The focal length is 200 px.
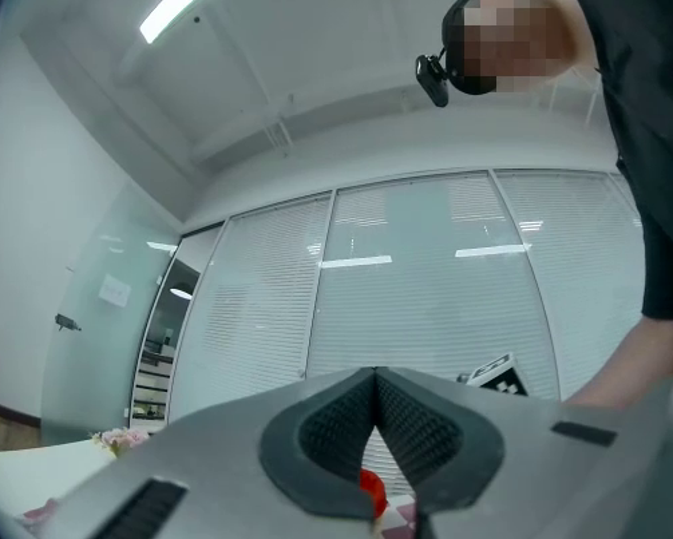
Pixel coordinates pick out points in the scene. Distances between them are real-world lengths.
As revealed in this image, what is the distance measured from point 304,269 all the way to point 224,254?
2.784 ft

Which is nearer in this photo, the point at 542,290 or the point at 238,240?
the point at 542,290

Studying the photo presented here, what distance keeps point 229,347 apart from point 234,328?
0.116 metres

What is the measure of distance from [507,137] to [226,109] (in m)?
2.792

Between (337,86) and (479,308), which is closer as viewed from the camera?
(479,308)

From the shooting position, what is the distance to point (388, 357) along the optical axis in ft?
2.559

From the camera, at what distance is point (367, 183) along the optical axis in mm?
1284

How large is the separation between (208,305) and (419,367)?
4.697ft

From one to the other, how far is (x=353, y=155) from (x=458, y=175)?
33.38 inches

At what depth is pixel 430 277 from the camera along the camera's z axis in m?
0.863

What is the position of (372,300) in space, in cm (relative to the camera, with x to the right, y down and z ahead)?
(16.7, 14.5, 92.6)

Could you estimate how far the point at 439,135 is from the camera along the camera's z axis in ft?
4.232

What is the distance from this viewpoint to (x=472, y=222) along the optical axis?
89.4 cm

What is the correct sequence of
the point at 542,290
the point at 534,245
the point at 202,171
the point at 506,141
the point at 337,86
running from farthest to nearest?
the point at 202,171 → the point at 337,86 → the point at 506,141 → the point at 534,245 → the point at 542,290

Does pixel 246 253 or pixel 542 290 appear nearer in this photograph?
pixel 542 290

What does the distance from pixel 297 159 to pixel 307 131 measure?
53.1 cm

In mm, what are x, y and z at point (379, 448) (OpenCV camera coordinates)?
(141, 702, 625)

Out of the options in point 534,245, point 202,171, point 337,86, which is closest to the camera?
point 534,245

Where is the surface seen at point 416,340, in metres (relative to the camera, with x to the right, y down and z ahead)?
(0.326, 0.298, 0.766)

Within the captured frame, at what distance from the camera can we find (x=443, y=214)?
38.71 inches

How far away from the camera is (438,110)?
1494mm

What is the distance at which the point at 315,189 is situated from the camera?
1.463 m

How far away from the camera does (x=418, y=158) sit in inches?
48.76
